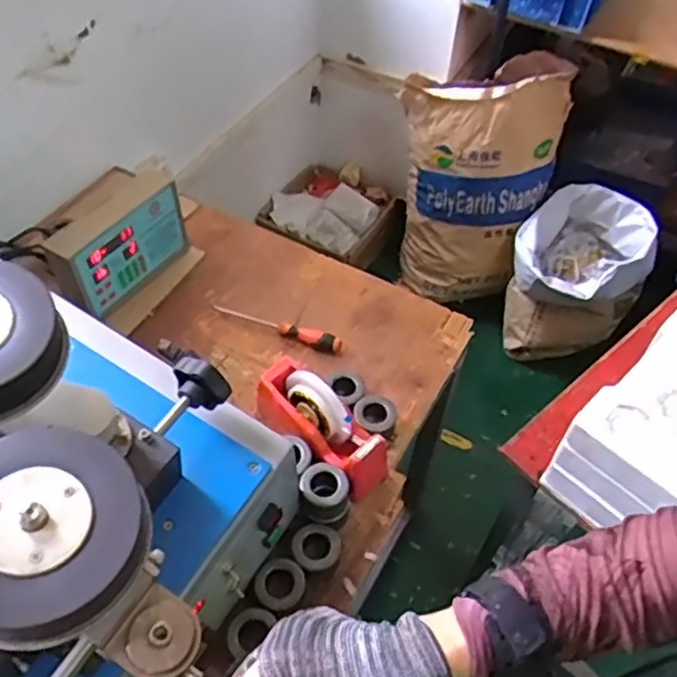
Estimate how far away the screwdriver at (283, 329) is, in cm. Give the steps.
Edge pixels: (212, 307), (341, 347)
Real span parallel to the image plane ≈ 22.0 cm
Span in pixels = √((341 - 212)² + (347 - 307)²) = 135 px
Focal length ≈ 670 px
Depth = focal length · real span / span in pixels = 670 · 22.0 / 135 = 109.2 cm
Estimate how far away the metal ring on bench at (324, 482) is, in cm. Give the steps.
Edge pixels: (298, 485), (349, 486)
Real span parallel to the image plane ≈ 6.6 cm
Span in pixels = √((349 - 298)² + (486 - 485)²) = 51 px
Depth = focal length · real span / span in pixels = 670 · 6.6 / 51 = 86.7 cm
